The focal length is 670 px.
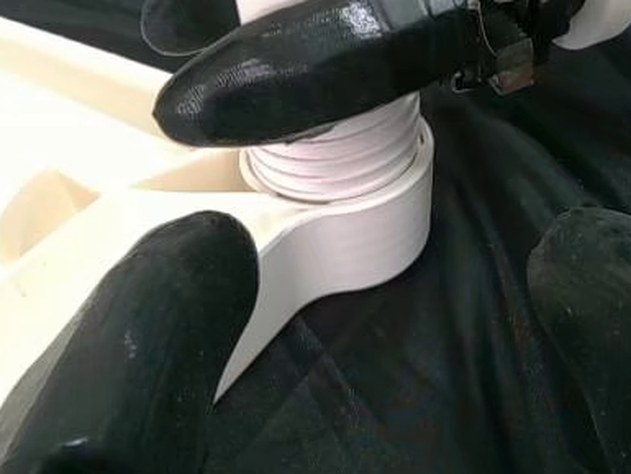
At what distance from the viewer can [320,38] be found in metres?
0.125

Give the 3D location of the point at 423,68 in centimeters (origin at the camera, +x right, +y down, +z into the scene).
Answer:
(2.1, -3.4, 13.1)

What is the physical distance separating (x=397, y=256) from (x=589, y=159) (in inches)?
3.20

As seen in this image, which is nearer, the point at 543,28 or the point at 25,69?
the point at 543,28

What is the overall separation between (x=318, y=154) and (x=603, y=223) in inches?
3.58

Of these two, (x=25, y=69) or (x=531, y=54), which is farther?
(x=25, y=69)

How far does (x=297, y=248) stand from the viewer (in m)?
0.179

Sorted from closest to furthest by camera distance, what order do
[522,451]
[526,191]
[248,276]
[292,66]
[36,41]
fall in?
[248,276], [292,66], [522,451], [526,191], [36,41]

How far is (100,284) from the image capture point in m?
0.078

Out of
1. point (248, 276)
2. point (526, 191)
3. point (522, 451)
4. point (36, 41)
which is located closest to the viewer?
point (248, 276)

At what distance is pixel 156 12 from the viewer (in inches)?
8.16

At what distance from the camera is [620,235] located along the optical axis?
0.266 feet

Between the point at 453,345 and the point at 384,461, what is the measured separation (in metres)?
0.038

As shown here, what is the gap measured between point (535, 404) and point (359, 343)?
0.048 meters

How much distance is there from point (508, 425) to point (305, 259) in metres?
0.067

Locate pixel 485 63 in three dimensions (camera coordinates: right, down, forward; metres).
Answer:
(0.036, -0.037, 0.139)

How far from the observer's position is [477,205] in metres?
0.214

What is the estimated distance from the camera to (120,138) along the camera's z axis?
238mm

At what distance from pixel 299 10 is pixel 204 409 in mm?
84

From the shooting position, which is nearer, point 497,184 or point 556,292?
point 556,292

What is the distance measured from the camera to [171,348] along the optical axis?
6.9 centimetres

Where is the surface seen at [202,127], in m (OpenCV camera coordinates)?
(-0.023, -0.022, 0.136)

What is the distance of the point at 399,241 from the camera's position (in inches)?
7.53
